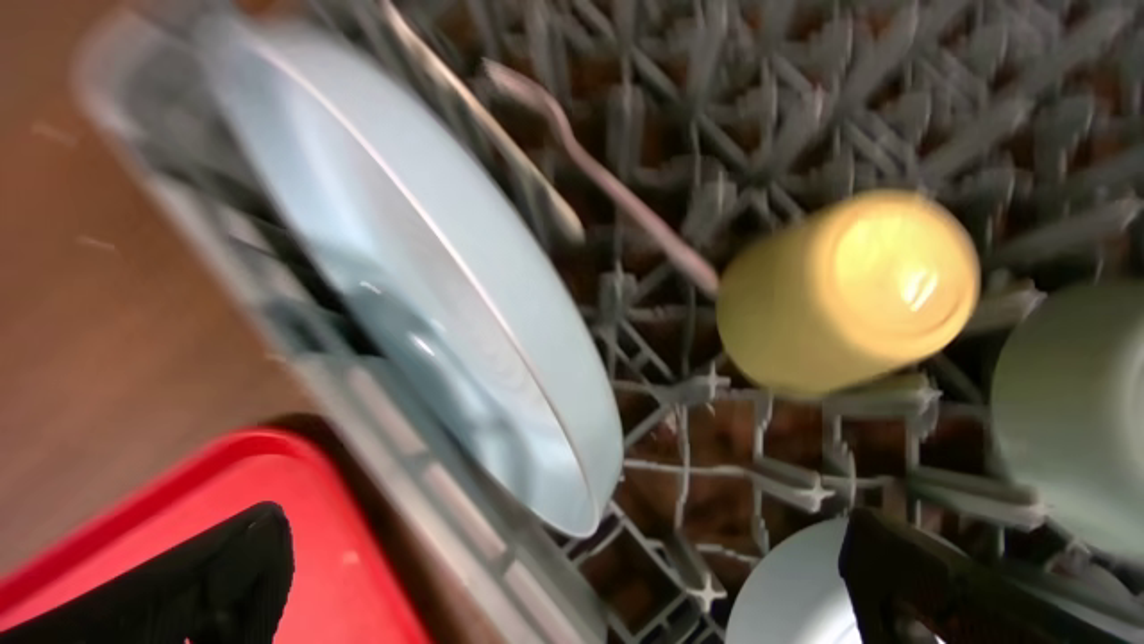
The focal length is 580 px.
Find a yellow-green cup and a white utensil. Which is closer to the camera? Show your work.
Yellow-green cup: at (849, 294), depth ≈ 18.7 cm
White utensil: at (592, 161), depth ≈ 28.6 cm
Comparison: 18.7 < 28.6
Answer: yellow-green cup
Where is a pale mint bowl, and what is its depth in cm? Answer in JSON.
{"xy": [1075, 412], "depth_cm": 21.0}
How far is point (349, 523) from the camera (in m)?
0.299
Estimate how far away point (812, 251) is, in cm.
19.1
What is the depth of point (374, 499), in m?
0.302
